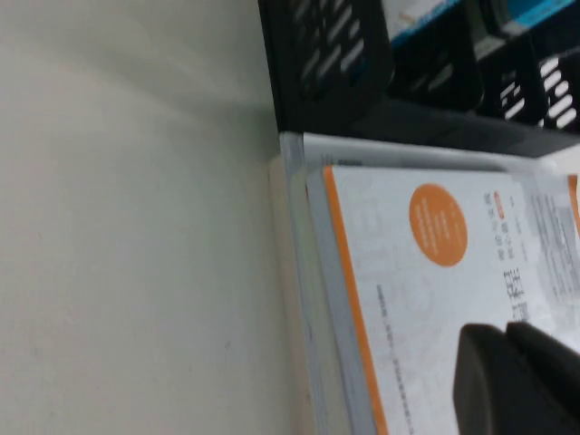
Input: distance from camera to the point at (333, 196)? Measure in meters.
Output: I'd estimate 0.319 m.
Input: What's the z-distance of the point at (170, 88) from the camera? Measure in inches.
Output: 13.7 in, roughly.
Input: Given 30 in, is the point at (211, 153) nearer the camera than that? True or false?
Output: true
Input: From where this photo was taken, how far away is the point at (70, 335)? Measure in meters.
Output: It's about 0.266 m away.
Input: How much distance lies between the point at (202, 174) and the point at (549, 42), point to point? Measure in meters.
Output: Roughly 0.296 m in a straight line.
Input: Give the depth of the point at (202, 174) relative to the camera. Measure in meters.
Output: That's 0.341 m.
